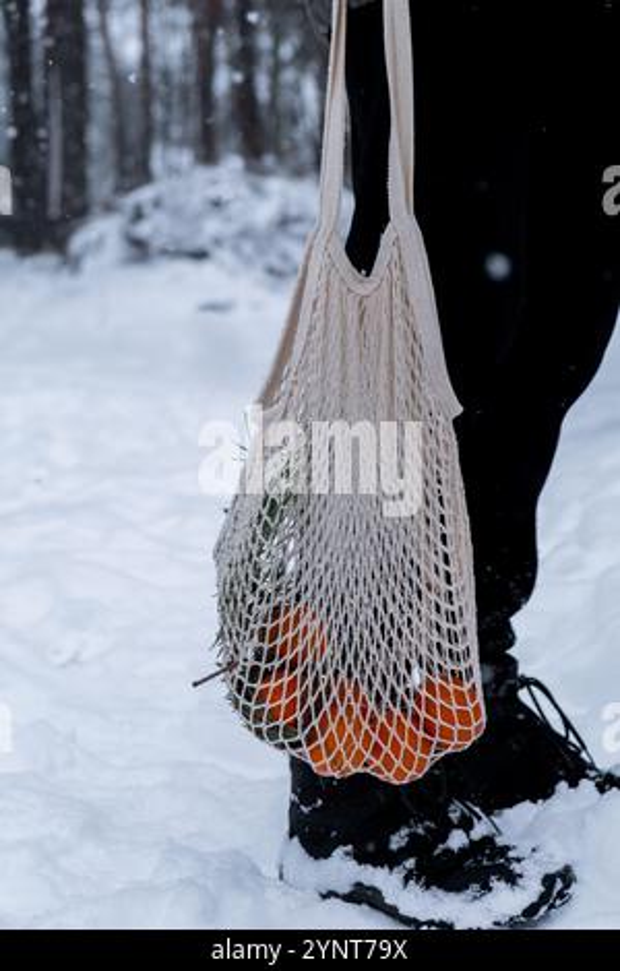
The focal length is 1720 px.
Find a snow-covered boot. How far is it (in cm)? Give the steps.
Pixel: (414, 854)
Endpoints: (290, 817), (567, 899)
Span in pixels = √((567 − 290)² + (899 − 817)²) = 289 px
Real span ≈ 25.5 cm
Distance = focal length × real span / span in pixels = 1720 × 25.5 / 289 = 151.8 cm
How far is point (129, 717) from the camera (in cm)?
199.0
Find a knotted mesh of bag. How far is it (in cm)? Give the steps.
Pixel: (352, 544)
Endpoints: (339, 242), (352, 771)
Span in pixels = √((352 − 339)² + (771 − 242)²) = 529 px
Real span ≈ 44.4 cm
Distance = focal length × real span / span in pixels = 1720 × 44.4 / 529 = 144.4 cm
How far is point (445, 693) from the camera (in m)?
1.439
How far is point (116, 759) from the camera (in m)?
1.873
